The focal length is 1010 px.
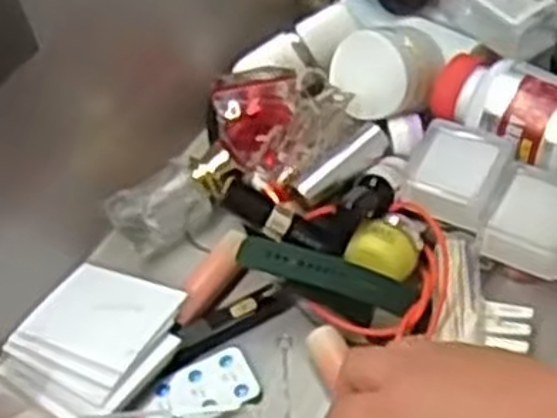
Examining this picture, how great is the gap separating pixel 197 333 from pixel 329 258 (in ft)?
0.301

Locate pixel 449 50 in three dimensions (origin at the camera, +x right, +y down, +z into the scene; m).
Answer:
(0.124, -0.115, 0.728)

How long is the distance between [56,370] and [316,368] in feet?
0.505

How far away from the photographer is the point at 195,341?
61.6 cm

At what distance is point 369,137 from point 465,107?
0.229 feet

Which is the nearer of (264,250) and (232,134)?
(264,250)

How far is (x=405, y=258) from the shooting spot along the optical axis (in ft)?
1.997

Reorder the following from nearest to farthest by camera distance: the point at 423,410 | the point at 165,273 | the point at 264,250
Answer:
1. the point at 423,410
2. the point at 264,250
3. the point at 165,273

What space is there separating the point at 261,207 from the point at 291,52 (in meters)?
0.142

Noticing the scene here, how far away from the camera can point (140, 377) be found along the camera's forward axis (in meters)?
0.601

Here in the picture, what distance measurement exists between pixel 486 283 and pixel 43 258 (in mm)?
292

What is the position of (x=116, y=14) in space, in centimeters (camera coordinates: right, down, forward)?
(-10.7, -12.8, 68.3)

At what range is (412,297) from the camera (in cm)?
60.7

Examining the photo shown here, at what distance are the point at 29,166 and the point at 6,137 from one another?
0.083 ft

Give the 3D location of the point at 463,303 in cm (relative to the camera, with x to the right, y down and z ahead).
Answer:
(11.2, 5.7, 60.8)

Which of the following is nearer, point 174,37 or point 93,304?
point 93,304

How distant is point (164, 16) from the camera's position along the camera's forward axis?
703mm

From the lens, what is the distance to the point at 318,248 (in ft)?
2.035

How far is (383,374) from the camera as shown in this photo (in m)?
0.493

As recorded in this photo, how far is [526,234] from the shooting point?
59.6 centimetres

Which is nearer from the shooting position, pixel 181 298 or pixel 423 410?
pixel 423 410

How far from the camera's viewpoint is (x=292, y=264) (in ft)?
1.978

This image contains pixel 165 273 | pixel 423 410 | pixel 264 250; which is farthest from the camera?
pixel 165 273
